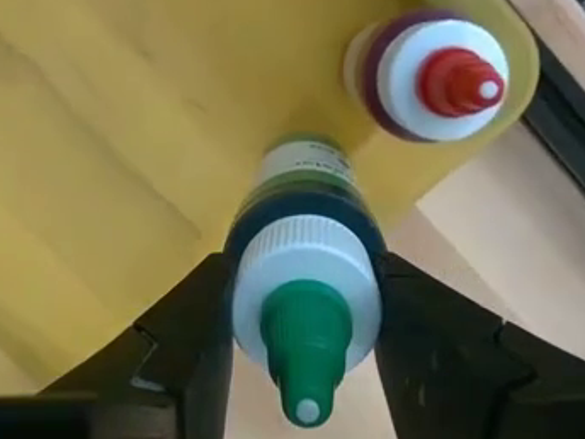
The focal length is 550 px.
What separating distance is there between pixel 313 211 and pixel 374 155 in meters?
0.126

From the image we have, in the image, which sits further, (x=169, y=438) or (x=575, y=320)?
(x=575, y=320)

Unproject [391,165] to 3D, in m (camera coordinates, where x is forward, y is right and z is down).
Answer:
(0.230, 0.040, -0.022)

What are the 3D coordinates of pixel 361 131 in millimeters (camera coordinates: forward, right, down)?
(226, 28, -36)

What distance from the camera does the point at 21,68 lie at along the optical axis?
0.219m

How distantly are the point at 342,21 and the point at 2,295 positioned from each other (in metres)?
0.194

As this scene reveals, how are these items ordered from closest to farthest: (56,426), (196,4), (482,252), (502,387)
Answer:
(56,426)
(502,387)
(196,4)
(482,252)

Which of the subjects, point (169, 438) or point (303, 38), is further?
point (303, 38)

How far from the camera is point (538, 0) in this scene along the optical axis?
0.204 metres

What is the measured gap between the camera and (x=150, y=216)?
23.8 cm

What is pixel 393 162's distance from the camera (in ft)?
0.754

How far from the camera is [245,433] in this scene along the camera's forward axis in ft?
0.887

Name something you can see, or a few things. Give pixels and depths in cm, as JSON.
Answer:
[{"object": "red-tipped bottle", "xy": [437, 79], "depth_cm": 12.0}, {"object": "green-capped food coloring bottle", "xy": [303, 210], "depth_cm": 10.9}]

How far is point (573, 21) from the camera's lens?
0.210 m

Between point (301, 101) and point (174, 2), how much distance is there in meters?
0.064

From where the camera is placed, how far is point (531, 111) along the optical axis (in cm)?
21.4

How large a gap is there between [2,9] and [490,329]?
22.1 centimetres

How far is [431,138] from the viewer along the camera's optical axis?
0.433ft
